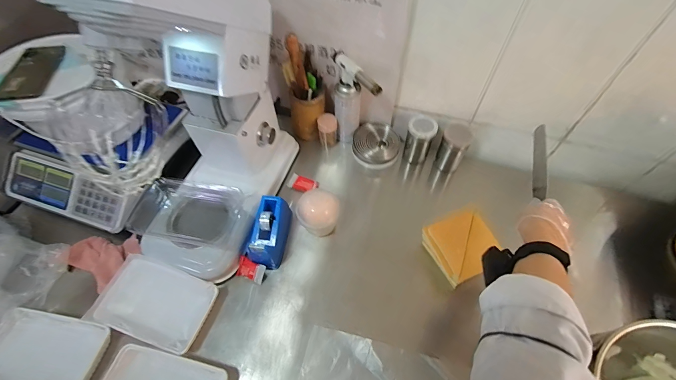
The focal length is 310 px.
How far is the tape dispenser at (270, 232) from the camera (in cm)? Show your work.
Edge pixels: (282, 198), (258, 264)
Physical span ~ 14.9 cm
Span in the image = sqrt((282 - 258)**2 + (264 - 198)**2) = 70 px
Depth = focal length * physical span / span in the image = 310 * 14.9 / 70 = 66.0 cm
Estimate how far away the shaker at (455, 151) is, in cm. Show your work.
Edge pixels: (461, 123), (445, 173)
Physical span ~ 13.0 cm
Span in the image = sqrt((461 - 445)**2 + (173 - 123)**2) = 52 px
Depth = focal length * physical span / span in the image = 310 * 13.0 / 52 = 77.5 cm
